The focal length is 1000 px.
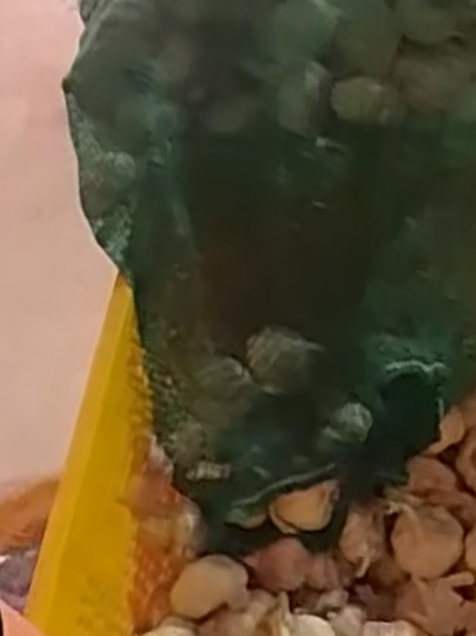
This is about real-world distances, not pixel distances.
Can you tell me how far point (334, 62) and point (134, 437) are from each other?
29.2 cm

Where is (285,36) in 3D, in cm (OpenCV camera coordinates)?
(3.3, -18.9, 69.4)

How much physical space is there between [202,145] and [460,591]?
1.217 feet

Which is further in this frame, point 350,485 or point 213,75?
point 213,75

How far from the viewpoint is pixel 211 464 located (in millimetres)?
710

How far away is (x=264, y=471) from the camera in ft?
2.36

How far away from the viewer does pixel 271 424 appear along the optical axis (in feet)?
2.35

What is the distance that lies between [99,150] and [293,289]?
6.84 inches

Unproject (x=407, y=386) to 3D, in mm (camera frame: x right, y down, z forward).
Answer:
(113, 45, 656)

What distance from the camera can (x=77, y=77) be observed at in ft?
2.53

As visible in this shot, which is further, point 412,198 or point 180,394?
point 180,394

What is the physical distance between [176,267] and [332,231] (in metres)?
0.12

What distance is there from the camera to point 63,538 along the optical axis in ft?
2.17

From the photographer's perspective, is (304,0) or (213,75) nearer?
(304,0)

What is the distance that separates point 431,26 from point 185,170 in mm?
201

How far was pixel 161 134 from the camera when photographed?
2.353ft

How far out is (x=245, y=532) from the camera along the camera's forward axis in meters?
0.71

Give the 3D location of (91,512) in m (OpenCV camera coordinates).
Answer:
(-0.098, 0.131, 0.673)

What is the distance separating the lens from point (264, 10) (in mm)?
695

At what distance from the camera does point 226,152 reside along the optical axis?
0.73 metres

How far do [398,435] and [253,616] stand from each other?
0.16 metres
